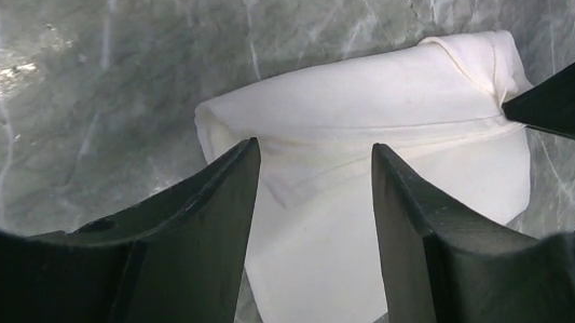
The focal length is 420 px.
Please say whether the cloth located at (x=429, y=98) lies to the right of the robot's hand. Yes or no? yes
I need the approach-axis distance from the fingertips to the cloth located at (x=429, y=98). Use cm. Roughly is fine. Spell it out. eleven centimetres
